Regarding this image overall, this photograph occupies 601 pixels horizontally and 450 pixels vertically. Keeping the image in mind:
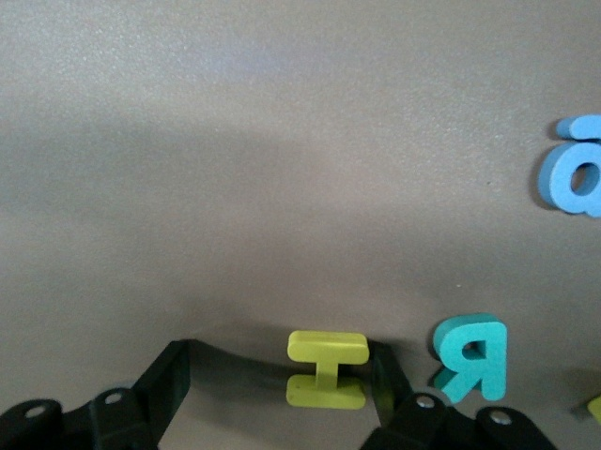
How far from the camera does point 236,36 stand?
12.2 centimetres

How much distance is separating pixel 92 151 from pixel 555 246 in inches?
6.86

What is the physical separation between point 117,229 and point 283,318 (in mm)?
72

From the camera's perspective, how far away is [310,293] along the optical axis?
0.141 m

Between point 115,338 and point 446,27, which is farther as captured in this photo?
point 115,338

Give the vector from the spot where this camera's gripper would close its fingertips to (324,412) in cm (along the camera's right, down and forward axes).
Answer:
(1.9, 1.6, -1.1)

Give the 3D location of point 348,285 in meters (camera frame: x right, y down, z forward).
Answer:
(0.017, 0.022, 0.140)

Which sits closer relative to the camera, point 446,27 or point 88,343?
point 446,27

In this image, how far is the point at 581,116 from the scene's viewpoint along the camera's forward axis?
0.389 feet

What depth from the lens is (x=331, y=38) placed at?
0.397 ft

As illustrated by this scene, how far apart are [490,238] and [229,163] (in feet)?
0.328

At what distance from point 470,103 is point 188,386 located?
15.6 cm

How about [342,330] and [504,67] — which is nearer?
[504,67]

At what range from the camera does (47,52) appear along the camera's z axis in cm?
12.4

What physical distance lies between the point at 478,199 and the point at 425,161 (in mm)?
24

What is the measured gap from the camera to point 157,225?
0.137m

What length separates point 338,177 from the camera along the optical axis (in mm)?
131

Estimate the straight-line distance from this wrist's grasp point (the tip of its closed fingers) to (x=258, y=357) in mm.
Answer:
21

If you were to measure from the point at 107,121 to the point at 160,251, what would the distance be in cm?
5.0

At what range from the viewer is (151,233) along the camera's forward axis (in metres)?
0.137

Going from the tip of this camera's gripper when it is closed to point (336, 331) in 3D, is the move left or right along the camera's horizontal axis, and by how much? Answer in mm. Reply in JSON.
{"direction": "right", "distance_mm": 24}

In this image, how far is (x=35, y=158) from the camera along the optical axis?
0.132 meters

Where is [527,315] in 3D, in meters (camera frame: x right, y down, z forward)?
(0.088, 0.034, 0.141)

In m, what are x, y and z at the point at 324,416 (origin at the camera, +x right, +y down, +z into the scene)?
(0.009, 0.080, 0.153)

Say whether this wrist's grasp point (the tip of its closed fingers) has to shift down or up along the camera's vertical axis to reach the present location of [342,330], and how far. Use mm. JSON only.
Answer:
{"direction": "up", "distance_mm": 22}
